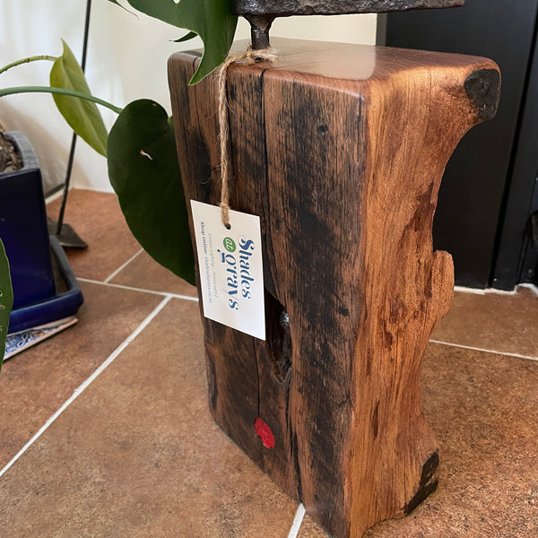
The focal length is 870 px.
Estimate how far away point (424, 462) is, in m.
0.639
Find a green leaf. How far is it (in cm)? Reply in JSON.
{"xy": [151, 186], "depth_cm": 67.5}
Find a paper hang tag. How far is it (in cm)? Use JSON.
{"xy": [230, 268], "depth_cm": 61.3}
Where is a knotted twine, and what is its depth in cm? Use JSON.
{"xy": [225, 122], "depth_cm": 56.1}
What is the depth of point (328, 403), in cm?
58.8
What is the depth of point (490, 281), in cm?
89.1
